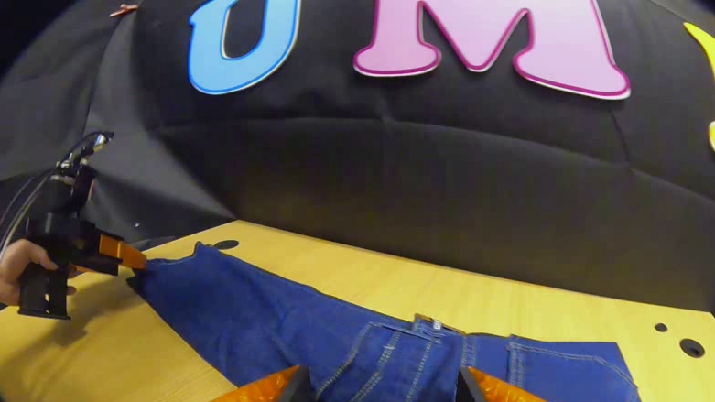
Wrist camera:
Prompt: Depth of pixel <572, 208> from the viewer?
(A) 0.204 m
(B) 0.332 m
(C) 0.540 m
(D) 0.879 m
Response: (B) 0.332 m

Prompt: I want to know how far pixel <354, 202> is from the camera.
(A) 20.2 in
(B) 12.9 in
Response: (A) 20.2 in

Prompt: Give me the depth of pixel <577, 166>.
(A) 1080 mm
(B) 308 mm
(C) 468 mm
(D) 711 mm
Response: (B) 308 mm

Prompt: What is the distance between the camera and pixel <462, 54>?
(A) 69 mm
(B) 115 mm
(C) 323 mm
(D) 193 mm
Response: (C) 323 mm

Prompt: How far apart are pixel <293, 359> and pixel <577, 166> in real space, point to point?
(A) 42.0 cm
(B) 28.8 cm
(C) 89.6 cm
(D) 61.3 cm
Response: (A) 42.0 cm

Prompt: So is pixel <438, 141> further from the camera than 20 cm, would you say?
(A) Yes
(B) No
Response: (A) Yes

